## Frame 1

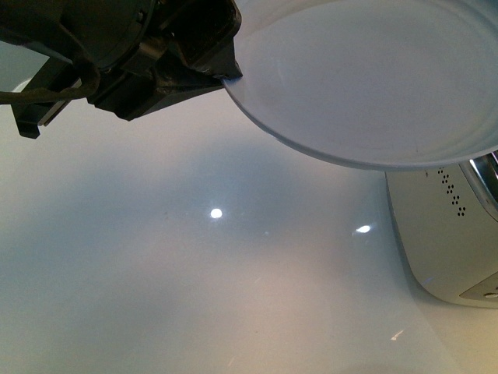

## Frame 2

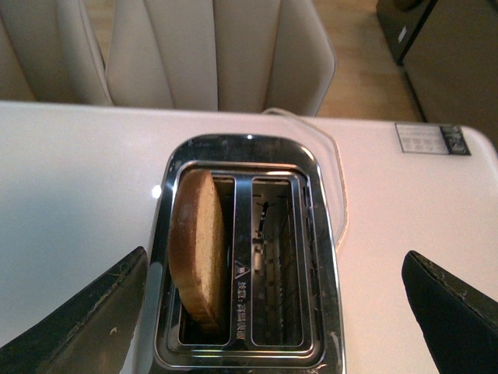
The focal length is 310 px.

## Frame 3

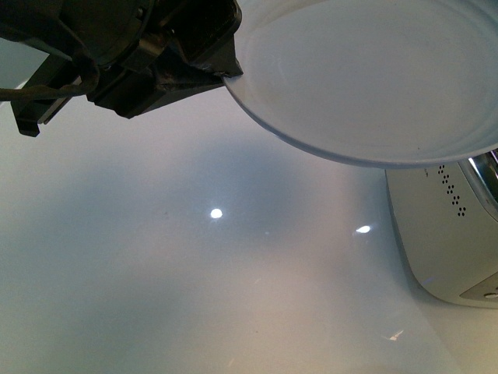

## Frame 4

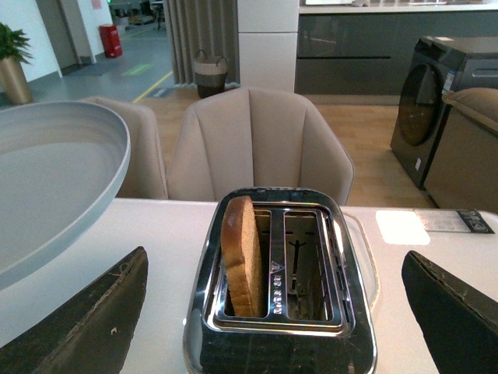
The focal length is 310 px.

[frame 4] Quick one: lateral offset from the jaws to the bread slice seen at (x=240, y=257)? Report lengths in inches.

0.6 inches left

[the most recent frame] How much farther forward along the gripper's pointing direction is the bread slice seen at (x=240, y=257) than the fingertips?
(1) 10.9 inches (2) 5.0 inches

(2)

